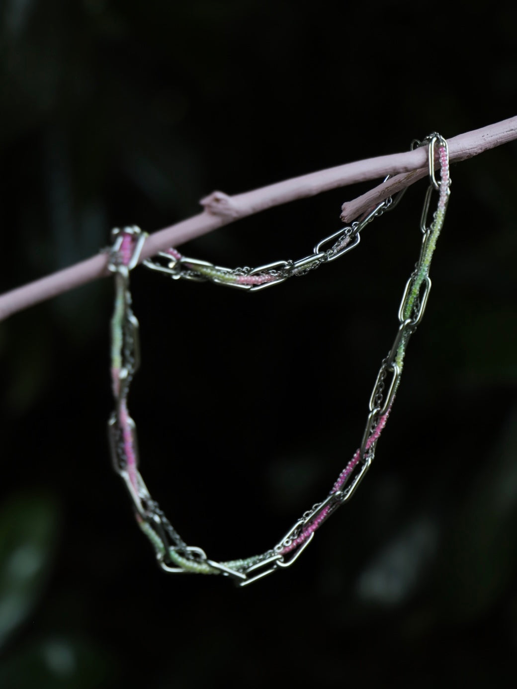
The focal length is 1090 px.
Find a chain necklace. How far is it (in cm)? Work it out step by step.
Pixel: (260, 281)
Opposite edges: (146, 533), (436, 136)
Apparent size = sqrt((436 - 146)**2 + (533 - 136)**2) = 492 px
Physical size ~ 16.0 cm
Distance = focal length * physical size / apparent size = 1090 * 16.0 / 492 = 35.4 cm
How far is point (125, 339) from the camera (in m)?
0.32
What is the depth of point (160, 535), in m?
0.35
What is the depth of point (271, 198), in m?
0.33
